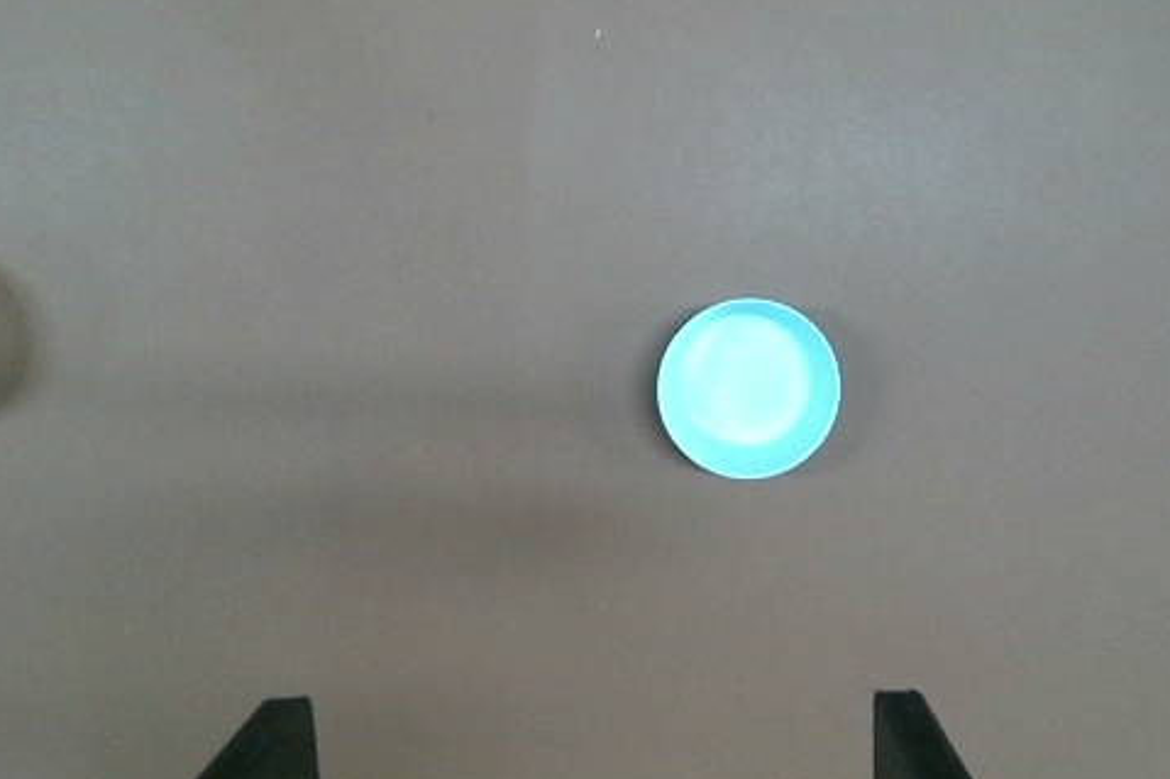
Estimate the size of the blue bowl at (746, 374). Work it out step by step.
Real span ≈ 12.2 cm
Opposite edges: (658, 388), (839, 388)
Apparent span = 839 - 658 = 181 px
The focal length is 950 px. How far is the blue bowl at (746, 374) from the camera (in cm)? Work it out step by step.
Distance from the camera = focal length * real span / apparent span = 950 * 12.2 / 181 = 64.0 cm
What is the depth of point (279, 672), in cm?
70.3
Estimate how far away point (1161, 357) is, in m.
0.659
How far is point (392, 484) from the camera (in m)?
0.683
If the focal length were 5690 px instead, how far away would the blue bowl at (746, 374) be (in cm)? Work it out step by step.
Distance from the camera = focal length * real span / apparent span = 5690 * 12.2 / 181 = 383.5 cm
